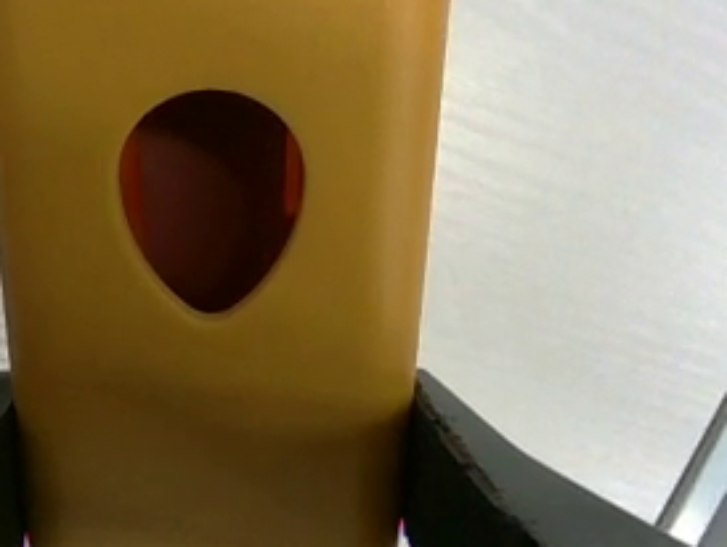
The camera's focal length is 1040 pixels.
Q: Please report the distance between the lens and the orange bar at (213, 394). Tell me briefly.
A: Around 12.0 cm.
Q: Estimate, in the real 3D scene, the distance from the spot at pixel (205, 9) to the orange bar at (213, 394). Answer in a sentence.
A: The distance is about 4.4 cm.
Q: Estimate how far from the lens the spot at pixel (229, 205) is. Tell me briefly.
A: Roughly 11.7 cm from the viewpoint.
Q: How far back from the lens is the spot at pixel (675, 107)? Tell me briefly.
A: Around 22.4 cm.
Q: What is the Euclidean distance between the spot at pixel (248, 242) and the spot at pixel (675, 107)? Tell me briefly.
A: About 13.4 cm apart.
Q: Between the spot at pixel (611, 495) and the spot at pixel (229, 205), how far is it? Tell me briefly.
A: Around 16.3 cm.
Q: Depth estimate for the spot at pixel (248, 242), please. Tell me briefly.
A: Looks like 11.9 cm.
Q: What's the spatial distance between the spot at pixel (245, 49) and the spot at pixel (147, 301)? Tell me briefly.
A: Just about 3.0 cm.
